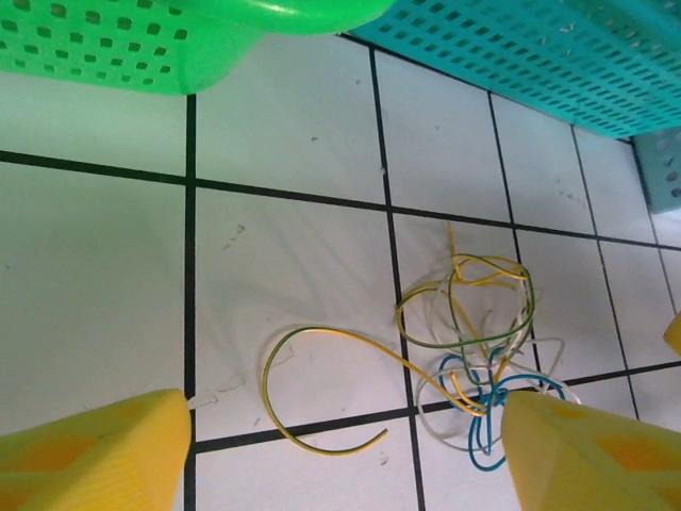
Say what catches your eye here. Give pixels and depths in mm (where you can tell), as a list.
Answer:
- cables (468, 341)
- bench (287, 138): 197 mm

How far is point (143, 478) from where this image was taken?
72mm

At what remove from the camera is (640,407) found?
295 millimetres

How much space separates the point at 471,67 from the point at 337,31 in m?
0.180

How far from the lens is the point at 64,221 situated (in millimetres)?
143

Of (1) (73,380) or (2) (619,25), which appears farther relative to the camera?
(2) (619,25)

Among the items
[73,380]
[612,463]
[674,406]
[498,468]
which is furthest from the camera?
[674,406]

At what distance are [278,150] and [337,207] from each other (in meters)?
0.038

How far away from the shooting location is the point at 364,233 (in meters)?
0.207

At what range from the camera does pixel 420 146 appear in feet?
0.796

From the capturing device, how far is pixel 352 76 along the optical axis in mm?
228

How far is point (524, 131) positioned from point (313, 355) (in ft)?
0.763

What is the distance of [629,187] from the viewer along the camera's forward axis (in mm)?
369

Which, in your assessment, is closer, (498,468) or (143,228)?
(143,228)

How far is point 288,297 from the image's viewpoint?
0.586ft

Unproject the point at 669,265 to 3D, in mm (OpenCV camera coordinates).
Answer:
(297, 7, 373)

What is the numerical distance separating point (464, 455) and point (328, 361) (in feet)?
0.290

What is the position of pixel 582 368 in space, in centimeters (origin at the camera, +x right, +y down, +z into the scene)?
(15.9, 7.2, 27.2)
